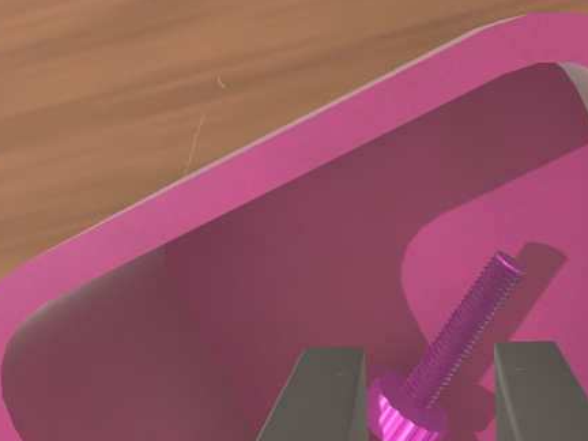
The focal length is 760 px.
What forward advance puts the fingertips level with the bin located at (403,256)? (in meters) 0.059 m
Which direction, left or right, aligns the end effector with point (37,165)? left
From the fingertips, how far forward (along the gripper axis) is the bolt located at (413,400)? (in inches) 1.8 in
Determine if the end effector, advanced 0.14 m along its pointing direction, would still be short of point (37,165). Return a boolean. false
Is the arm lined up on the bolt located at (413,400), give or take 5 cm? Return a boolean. true
